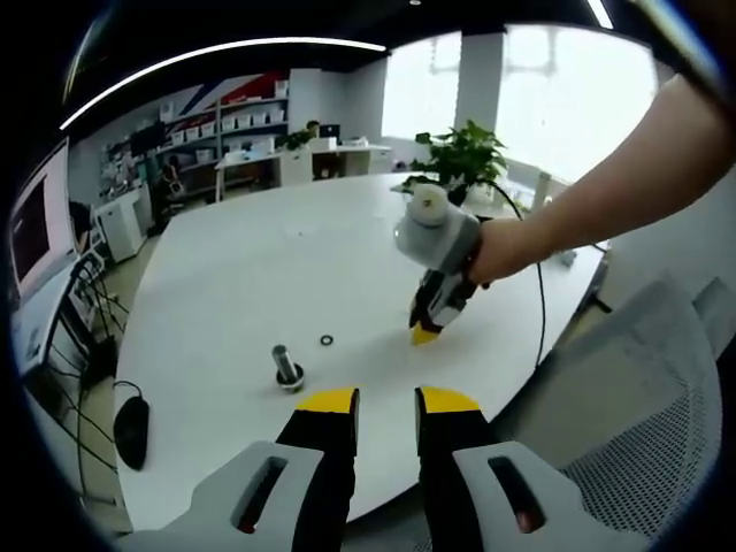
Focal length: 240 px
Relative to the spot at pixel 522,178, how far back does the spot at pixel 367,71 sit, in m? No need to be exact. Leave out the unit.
1.2

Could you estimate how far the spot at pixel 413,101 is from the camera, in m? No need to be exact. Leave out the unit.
3.0

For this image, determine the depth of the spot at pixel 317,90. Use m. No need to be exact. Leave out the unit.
4.0

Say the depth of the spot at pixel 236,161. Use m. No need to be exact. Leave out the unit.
2.3

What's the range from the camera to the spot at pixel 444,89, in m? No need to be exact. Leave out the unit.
2.5

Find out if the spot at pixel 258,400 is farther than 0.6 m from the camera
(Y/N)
N

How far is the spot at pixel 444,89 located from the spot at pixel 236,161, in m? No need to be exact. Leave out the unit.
2.9

